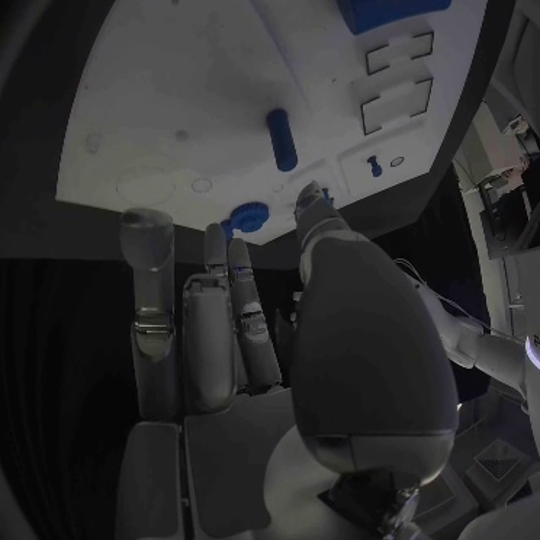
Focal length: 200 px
- depth of the spot at column 420, row 206
(A) 444.2 cm
(B) 209.3 cm
(C) 46.5 cm
(D) 98.6 cm
- C
- depth of the spot at column 195, row 205
(A) 34.2 cm
(B) 24.0 cm
- B
- depth of the spot at column 156, row 145
(A) 1.3 cm
(B) 2.8 cm
(C) 12.6 cm
(D) 5.9 cm
- C
- depth of the spot at column 360, row 132
(A) 12.5 cm
(B) 18.0 cm
(C) 8.7 cm
- B
- depth of the spot at column 457, row 327
(A) 54.9 cm
(B) 37.1 cm
- B
- depth of the spot at column 227, row 134
(A) 9.9 cm
(B) 6.9 cm
(C) 14.1 cm
- C
- If I'm looking through this camera, how far away is the spot at column 370, row 151?
(A) 12.9 cm
(B) 20.2 cm
- B
- If you stretched a string from the spot at column 360, row 132 straight to the spot at column 156, row 145, how long would it be?
(A) 5.7 cm
(B) 13.0 cm
(C) 8.6 cm
(D) 19.8 cm
- D
